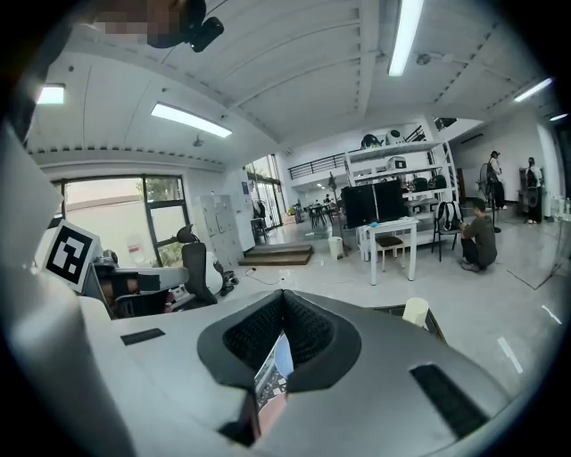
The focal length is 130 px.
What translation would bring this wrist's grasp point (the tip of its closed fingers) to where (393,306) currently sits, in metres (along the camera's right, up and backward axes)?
(0.462, -0.291, -0.322)

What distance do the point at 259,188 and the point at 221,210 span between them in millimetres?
2301

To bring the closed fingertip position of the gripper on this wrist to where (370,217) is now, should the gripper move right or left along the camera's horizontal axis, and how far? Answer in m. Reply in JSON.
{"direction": "right", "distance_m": 0.986}

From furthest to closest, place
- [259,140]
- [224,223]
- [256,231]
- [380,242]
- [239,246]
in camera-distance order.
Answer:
1. [256,231]
2. [239,246]
3. [224,223]
4. [259,140]
5. [380,242]

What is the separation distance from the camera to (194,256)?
1.113 meters

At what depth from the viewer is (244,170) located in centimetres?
454.5

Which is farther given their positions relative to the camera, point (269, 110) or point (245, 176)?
point (245, 176)

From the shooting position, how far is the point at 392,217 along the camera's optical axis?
1374 mm

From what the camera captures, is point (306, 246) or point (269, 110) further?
point (306, 246)

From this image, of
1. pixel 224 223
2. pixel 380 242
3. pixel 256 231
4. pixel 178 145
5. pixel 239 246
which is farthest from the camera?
pixel 256 231

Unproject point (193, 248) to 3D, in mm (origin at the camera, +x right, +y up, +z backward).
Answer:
(-906, -224, -1146)

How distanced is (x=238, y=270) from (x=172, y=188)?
243.1 centimetres

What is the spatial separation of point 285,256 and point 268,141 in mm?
2628

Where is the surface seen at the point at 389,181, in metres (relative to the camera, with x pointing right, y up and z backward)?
(1.213, 0.518, -1.318)

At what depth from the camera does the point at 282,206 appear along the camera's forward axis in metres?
5.271

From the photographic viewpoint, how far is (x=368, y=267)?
6.137 ft

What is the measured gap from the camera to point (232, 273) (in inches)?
100.54

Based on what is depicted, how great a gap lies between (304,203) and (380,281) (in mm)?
4167

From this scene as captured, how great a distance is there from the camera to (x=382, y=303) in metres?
1.115

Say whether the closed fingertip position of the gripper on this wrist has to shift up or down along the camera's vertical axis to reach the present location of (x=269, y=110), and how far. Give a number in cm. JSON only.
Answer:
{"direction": "up", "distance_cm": 202.2}

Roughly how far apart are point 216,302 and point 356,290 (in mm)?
1586

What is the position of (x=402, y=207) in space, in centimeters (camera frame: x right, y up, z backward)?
(140.0, 21.7, -131.7)

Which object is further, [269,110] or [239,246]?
[239,246]

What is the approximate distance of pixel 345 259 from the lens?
7.732 feet

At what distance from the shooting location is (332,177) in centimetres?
248.2

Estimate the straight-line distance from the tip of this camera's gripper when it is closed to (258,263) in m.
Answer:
3.075

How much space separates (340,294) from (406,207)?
179.9 cm
